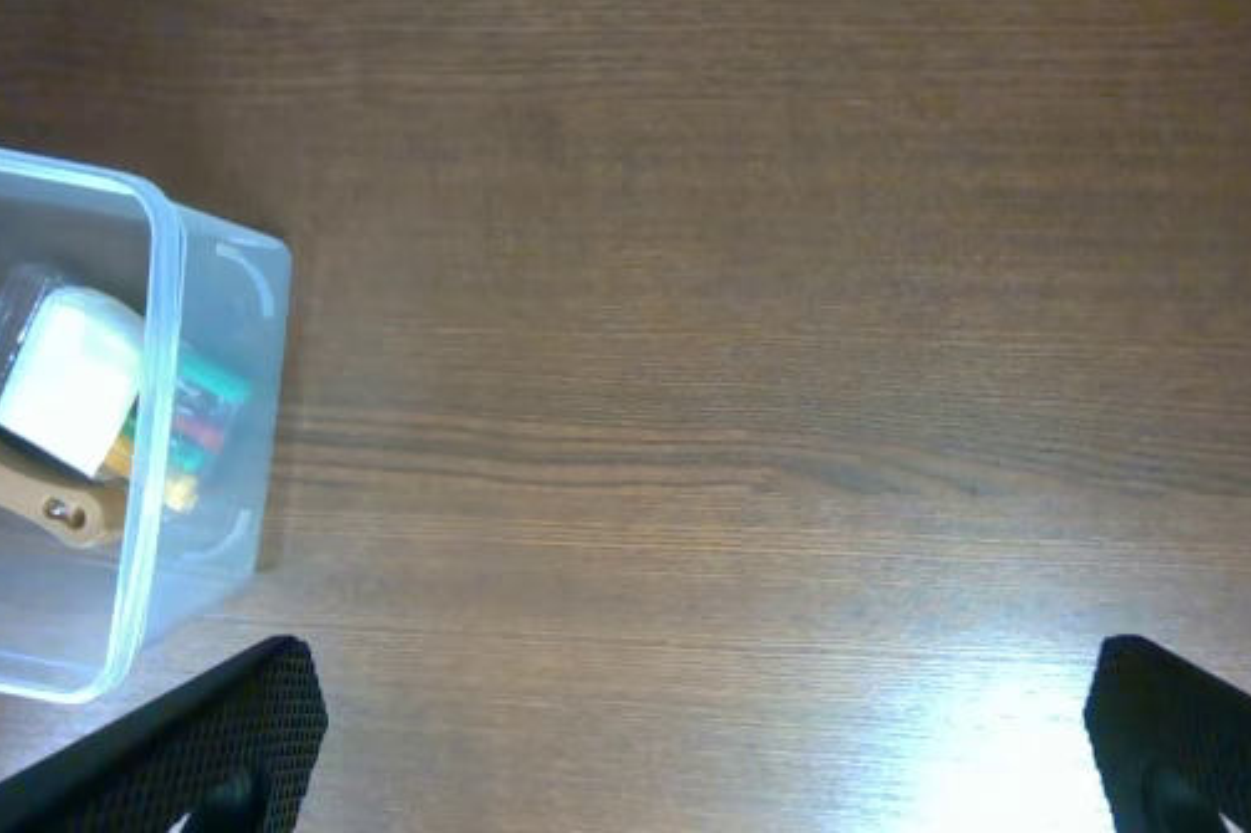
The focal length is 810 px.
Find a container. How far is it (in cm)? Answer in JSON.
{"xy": [36, 610], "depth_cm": 38.1}
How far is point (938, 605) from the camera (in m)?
0.360
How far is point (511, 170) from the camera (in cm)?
35.9
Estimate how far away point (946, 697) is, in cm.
36.2
